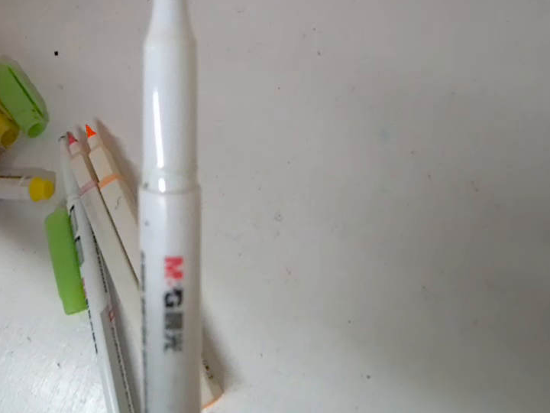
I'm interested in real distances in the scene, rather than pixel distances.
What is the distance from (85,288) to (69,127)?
73mm

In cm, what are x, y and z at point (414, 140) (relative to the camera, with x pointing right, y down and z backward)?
(4.9, -2.3, -20.3)

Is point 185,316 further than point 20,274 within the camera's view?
No

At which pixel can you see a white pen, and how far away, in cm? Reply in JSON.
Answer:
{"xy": [168, 173], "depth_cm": 7.8}

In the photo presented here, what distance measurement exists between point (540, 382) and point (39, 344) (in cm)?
19.0

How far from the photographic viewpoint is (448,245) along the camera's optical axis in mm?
197

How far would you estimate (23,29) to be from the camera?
0.239 metres

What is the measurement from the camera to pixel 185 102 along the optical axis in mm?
78

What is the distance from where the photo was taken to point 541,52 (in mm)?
199

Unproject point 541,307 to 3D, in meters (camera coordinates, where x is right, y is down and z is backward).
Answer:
(0.083, 0.030, -0.190)

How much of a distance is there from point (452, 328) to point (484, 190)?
4.6cm

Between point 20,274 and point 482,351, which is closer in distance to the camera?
point 482,351

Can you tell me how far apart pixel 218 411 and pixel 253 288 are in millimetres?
46

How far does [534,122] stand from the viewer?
0.197 meters

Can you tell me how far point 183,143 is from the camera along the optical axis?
7.9cm

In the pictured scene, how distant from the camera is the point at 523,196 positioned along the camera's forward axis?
0.195m

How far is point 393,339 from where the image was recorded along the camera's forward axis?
19.6 centimetres
